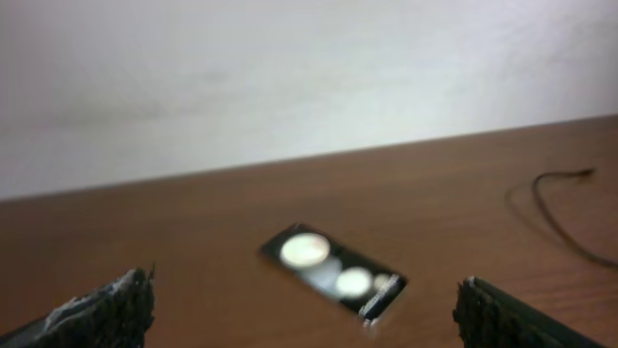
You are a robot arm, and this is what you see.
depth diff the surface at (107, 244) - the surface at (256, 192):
-9.7 cm.
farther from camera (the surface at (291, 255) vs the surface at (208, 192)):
The surface at (208, 192).
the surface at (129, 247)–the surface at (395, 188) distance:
39.0 cm.
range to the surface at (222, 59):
54.8 cm.
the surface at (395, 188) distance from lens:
51.1 cm.
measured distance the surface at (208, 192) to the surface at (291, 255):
24.0 cm.
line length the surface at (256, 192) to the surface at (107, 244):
22.2 cm.
